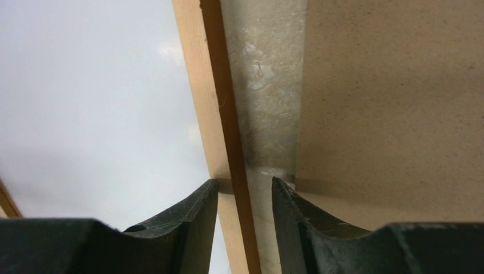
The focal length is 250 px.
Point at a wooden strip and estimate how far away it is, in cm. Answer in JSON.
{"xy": [197, 13], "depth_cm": 11.6}
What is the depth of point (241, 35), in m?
0.128
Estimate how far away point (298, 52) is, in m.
0.122
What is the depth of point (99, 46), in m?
0.164
